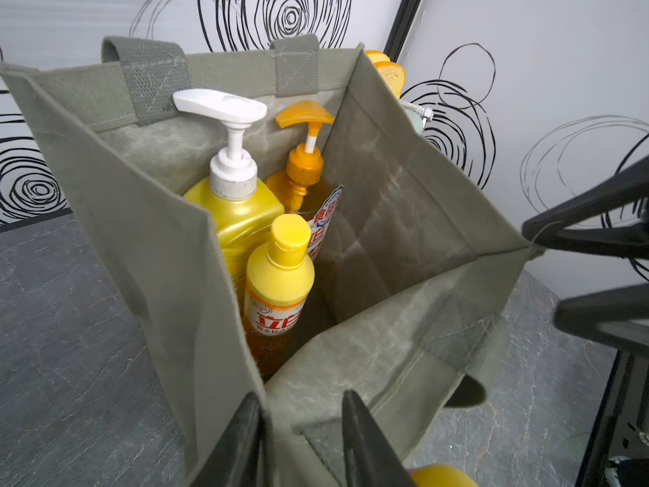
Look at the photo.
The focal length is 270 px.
**For this image, determine the depth of the surface at <264, 450>. Report lengths in m.**
0.08 meters

**Give me the range from the camera to the surface at <477, 460>. Report lengths in m.**
0.36 meters

**Please report the distance between the lens and the surface at <76, 321>. Report lengths in m.**
0.32 meters

**How far does the surface at <402, 469> lie from the point of view of this shot? Report lengths in m.**
0.06 meters

**At what distance from the camera does the surface at <158, 126> appear? Report lengths in m.**
0.17 meters

**What's the distance to the surface at <379, 88> from the camera position? Report lengths in m.**
0.24 meters

**Now find how far the surface at <76, 321> is from the surface at <264, 450>. Report lengths in m.**
0.38 meters

**Find the depth of the surface at <203, 460>. Report lengths in m.**
0.14 meters

